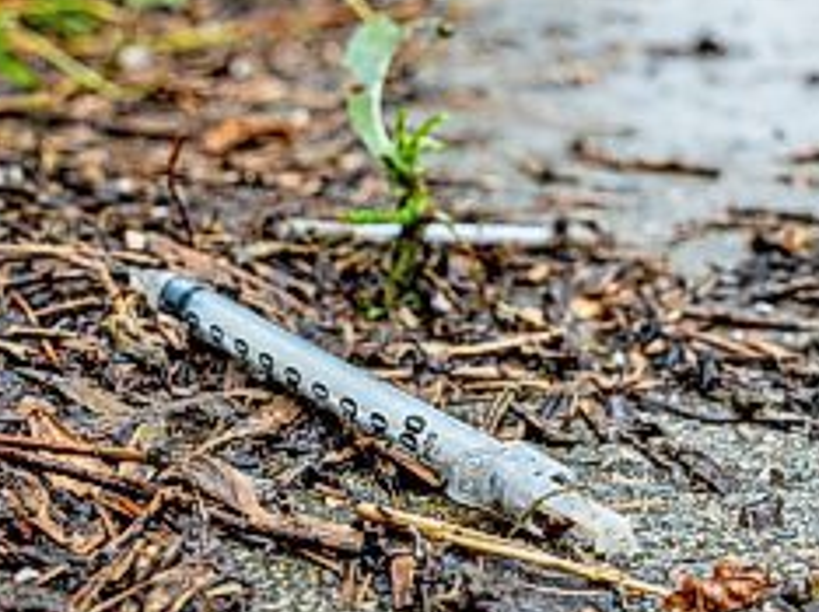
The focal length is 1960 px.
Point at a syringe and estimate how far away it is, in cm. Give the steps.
Pixel: (393, 414)
Edges: (131, 274), (631, 543)
Size in the image = √((631 - 131)² + (543 - 274)²) = 568 px
True size ≈ 8.8 cm
Distance = focal length · true size / size in the image = 1960 · 8.8 / 568 = 30.4 cm
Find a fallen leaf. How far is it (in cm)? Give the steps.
Pixel: (719, 592)
Edges: (666, 606), (771, 578)
Size in the image = √((771 - 666)² + (606 - 578)²) = 109 px
True size ≈ 1.5 cm
Distance = focal length · true size / size in the image = 1960 · 1.5 / 109 = 27.0 cm
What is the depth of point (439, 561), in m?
0.281
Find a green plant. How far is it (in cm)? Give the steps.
Pixel: (390, 148)
Edges: (372, 19), (411, 288)
Size in the image = √((411 - 372)² + (288 - 19)²) = 272 px
True size ≈ 5.0 cm
Distance = focal length · true size / size in the image = 1960 · 5.0 / 272 = 36.0 cm
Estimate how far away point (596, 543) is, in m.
0.286
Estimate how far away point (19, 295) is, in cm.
34.6
